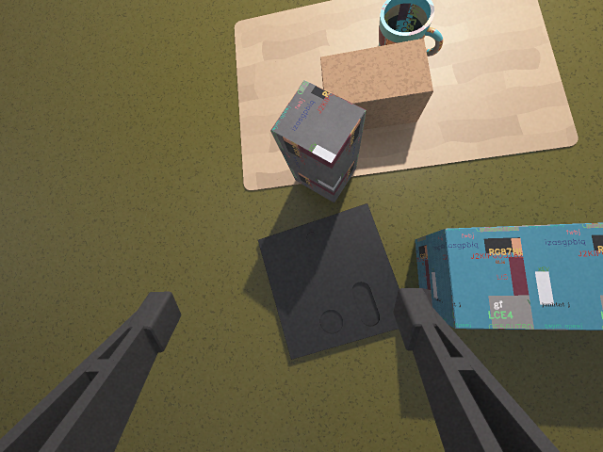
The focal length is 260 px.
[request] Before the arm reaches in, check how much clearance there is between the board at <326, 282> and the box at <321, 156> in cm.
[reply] 2
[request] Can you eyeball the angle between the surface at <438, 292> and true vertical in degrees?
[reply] 0
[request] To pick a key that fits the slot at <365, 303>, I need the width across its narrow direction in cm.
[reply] 3
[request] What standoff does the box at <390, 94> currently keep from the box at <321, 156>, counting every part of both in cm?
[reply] 3
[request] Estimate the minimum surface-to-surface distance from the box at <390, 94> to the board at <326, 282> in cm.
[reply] 12
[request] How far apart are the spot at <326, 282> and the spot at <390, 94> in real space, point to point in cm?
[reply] 27
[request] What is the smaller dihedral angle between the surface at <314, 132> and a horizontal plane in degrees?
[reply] 0
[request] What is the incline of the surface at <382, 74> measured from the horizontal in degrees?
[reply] 0
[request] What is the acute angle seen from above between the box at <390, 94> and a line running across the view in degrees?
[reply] 4
